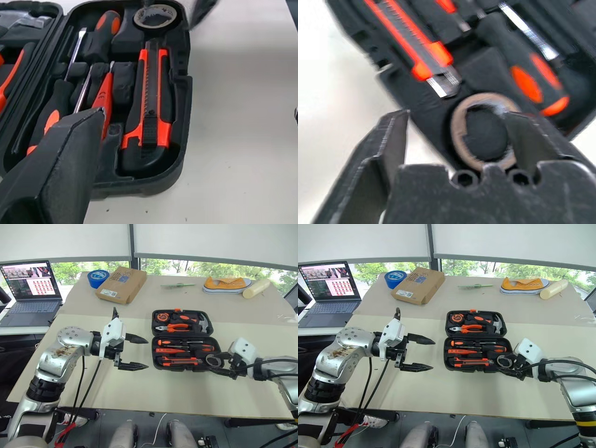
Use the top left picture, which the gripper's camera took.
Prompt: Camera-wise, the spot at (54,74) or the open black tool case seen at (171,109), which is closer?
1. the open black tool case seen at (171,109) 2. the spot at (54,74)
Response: 1. the open black tool case seen at (171,109)

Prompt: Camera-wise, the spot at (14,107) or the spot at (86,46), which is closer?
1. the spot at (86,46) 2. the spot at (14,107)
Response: 2. the spot at (14,107)

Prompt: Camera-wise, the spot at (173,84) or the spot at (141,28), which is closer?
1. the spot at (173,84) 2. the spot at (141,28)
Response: 1. the spot at (173,84)

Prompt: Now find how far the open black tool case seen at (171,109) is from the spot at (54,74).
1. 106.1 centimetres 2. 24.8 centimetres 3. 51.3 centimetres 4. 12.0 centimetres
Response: 4. 12.0 centimetres

